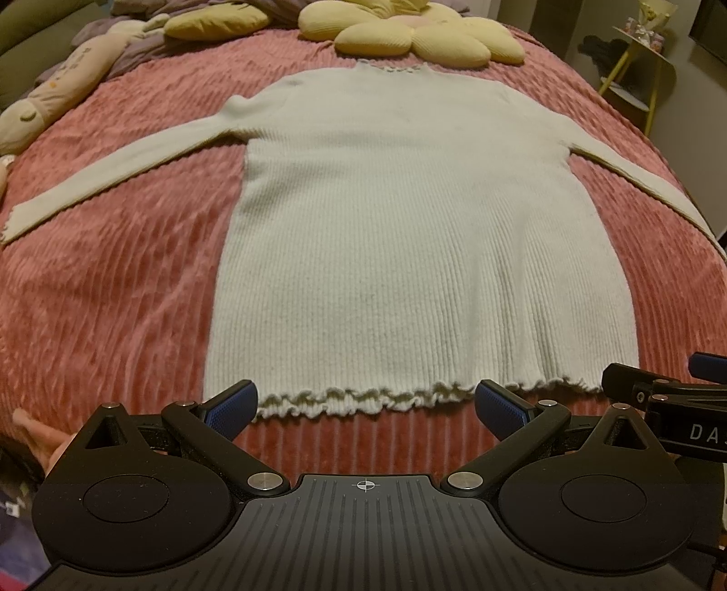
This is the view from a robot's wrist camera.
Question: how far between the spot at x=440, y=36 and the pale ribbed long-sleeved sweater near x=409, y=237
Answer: Approximately 53.4 centimeters.

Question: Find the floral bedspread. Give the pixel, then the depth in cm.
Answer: Not found.

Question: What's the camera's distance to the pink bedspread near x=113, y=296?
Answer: Approximately 25.0 centimeters.

